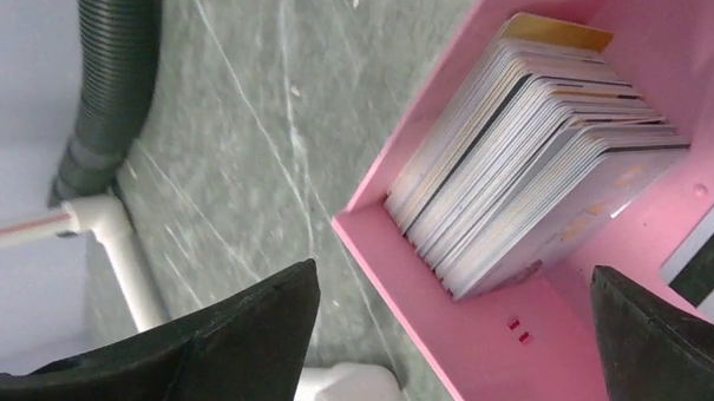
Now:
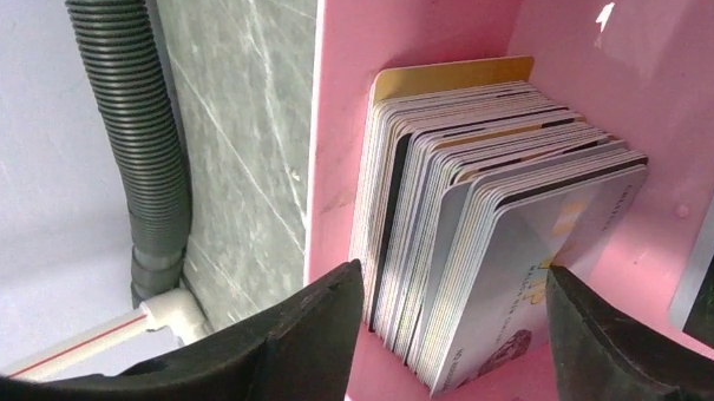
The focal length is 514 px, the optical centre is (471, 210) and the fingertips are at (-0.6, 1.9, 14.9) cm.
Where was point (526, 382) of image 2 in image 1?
[525, 305]
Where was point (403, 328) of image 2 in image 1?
[443, 240]
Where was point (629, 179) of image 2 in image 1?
[673, 157]
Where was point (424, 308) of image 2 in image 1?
[479, 225]
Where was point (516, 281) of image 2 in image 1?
[567, 217]
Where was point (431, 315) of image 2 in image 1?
[484, 231]
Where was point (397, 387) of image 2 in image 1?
[423, 286]
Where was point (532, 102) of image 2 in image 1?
[608, 73]
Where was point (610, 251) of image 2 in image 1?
[629, 211]
